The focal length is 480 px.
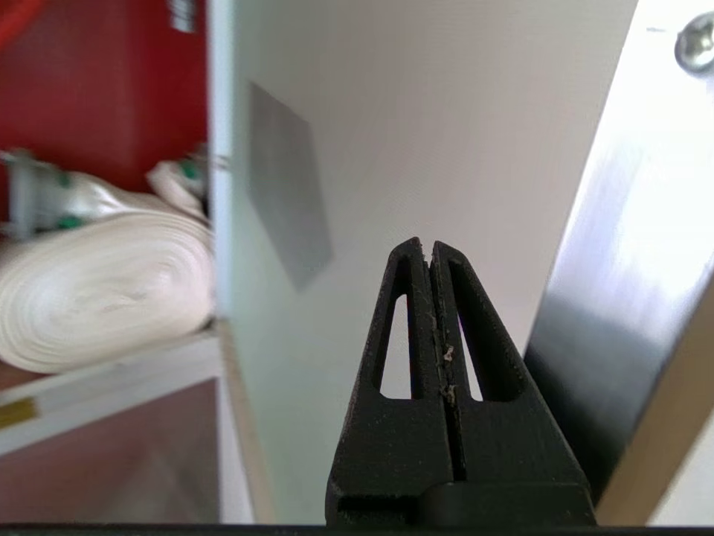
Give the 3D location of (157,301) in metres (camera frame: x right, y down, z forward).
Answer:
(-0.273, 0.047, 0.683)

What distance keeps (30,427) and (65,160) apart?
1.118ft

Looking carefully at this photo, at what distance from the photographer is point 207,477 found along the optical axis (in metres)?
0.827

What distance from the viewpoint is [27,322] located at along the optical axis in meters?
0.595

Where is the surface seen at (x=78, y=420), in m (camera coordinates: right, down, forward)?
(-0.363, 0.200, 0.651)

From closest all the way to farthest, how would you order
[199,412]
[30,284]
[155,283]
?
1. [30,284]
2. [155,283]
3. [199,412]

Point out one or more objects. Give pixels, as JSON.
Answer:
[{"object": "door", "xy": [430, 133]}]

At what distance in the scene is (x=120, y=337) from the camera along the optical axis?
66.9cm

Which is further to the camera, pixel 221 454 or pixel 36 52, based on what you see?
pixel 221 454

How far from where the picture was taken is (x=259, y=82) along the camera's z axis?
21.73 inches

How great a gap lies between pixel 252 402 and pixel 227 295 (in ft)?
0.590

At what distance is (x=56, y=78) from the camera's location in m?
0.613

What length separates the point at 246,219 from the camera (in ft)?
2.146

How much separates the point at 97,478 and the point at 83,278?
299 millimetres

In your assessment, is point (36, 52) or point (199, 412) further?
point (199, 412)

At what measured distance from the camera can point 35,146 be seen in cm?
62.8

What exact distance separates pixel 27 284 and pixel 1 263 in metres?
0.034

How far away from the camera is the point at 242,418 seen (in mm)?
791
